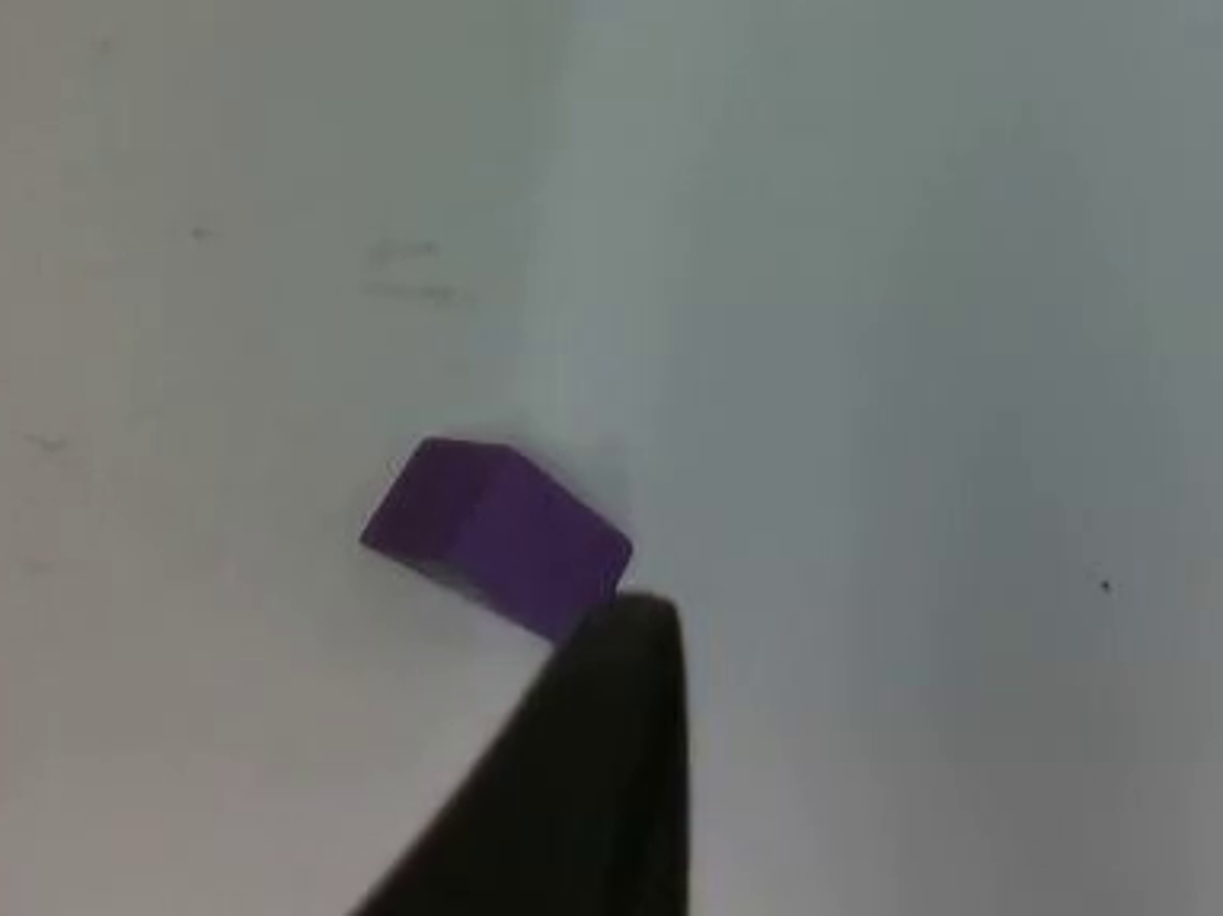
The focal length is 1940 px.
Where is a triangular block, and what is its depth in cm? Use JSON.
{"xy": [496, 534], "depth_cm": 42.2}
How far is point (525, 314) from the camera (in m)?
0.48
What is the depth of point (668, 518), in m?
0.45
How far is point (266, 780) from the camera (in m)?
0.43
